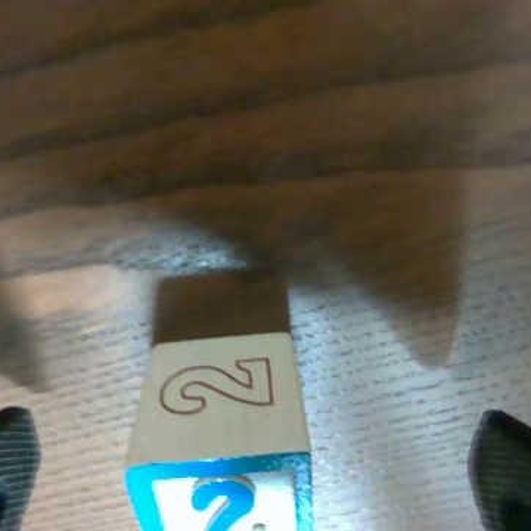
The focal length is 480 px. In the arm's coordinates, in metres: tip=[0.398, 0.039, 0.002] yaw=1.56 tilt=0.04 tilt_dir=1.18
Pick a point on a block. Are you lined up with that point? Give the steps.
Block: at (219, 466)
Spot straight below the gripper: (245, 435)
Offset right in the image: about -0.005 m
Offset up in the image: about 0.013 m, after correcting for the viewing angle (in raw pixels, the point is below the landing spot)
Image right, in the arm's axes = (cos(yaw), sin(yaw)) = (cos(1.56), sin(1.56)) = (0.011, 1.000)
Image up, in the arm's axes = (-sin(yaw), cos(yaw)) = (-1.000, 0.011)
Move = offset right * image right + offset up * image up = -0.005 * (0.011, 1.000) + 0.013 * (-1.000, 0.011) = (-0.013, -0.005) m
Target = tip + move = (0.398, 0.039) + (-0.013, -0.005) = (0.385, 0.034) m
Distance to move = sqrt((-0.013)^2 + (-0.005)^2) = 0.014 m
Lined up (within 0.02 m)? 0.014 < 0.02, so yes
